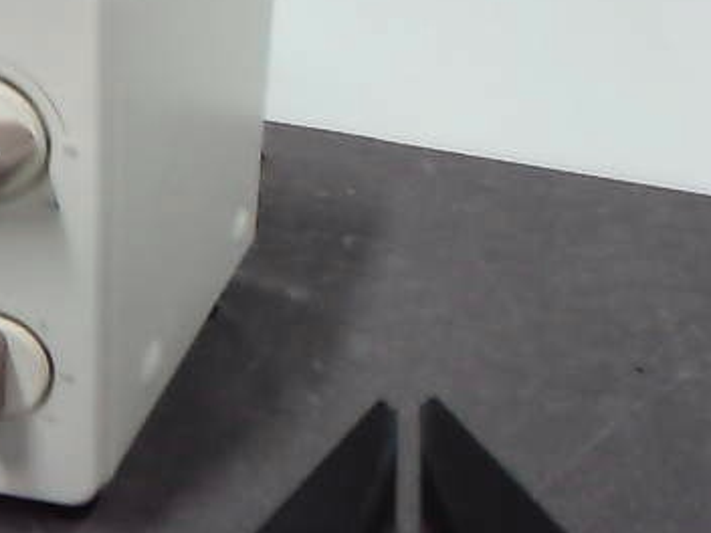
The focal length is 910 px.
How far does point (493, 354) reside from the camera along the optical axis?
1.561 ft

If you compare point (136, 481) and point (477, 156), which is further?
point (477, 156)

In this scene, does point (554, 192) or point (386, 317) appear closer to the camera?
point (386, 317)

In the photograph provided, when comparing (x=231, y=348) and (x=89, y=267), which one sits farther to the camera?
(x=231, y=348)

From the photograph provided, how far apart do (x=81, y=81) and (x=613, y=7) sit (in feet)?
1.72

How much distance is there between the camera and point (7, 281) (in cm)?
27.2

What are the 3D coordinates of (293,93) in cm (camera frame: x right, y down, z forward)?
(-5.0, -14.0, 73.3)

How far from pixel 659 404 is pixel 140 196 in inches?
11.28

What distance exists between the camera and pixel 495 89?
711 mm

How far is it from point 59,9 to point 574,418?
0.30 metres

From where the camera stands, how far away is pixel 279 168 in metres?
0.66

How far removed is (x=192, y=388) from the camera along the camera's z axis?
0.42 meters

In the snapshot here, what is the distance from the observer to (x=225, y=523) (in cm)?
35.0

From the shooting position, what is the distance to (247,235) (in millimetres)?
466

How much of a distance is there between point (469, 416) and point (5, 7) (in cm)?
27.3

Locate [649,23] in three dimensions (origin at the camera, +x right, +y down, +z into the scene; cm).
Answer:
(22.2, -18.4, 67.1)

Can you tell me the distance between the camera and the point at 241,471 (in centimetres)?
37.6
